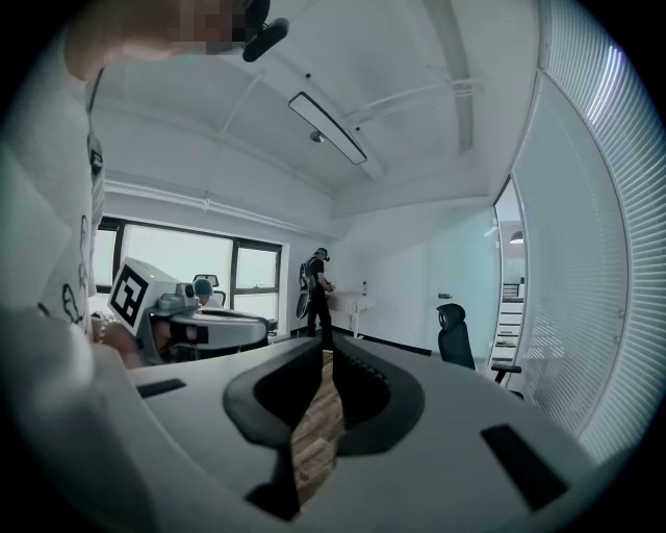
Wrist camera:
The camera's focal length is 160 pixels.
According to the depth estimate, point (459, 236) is 2.03 m from the camera.
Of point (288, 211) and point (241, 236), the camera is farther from point (288, 211).
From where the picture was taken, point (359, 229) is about 3.24 m away.
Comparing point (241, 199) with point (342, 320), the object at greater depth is point (342, 320).
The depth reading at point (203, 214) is 1.81 m.
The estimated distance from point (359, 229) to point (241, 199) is 2.29 m.
